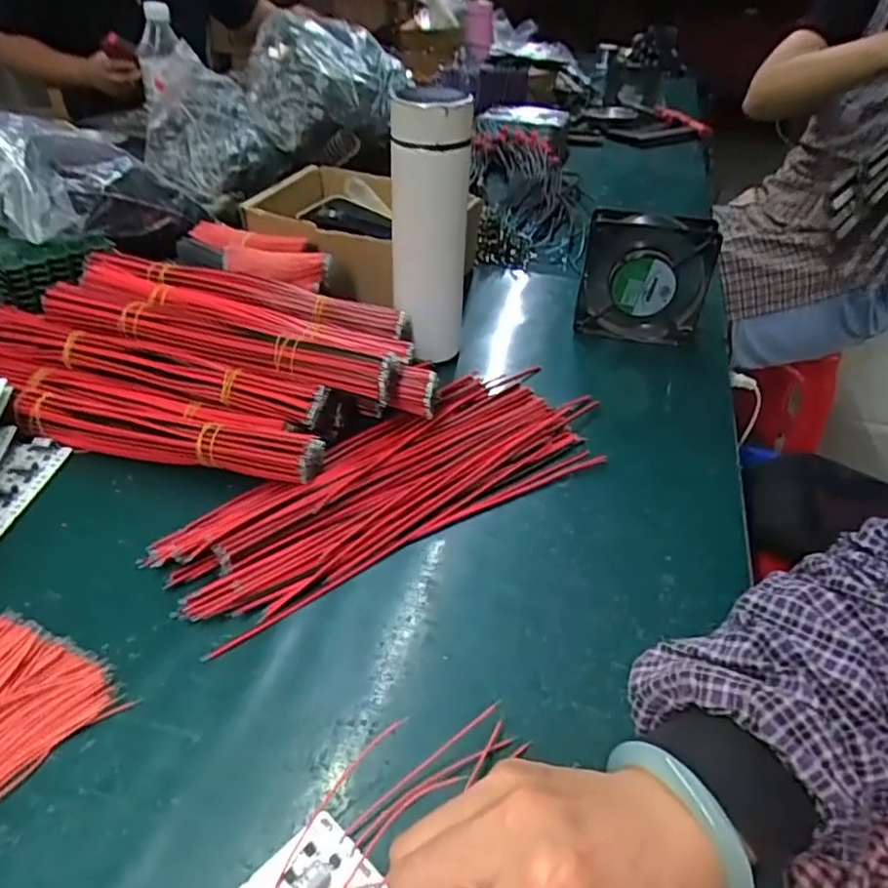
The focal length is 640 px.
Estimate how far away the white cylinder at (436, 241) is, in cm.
57.3
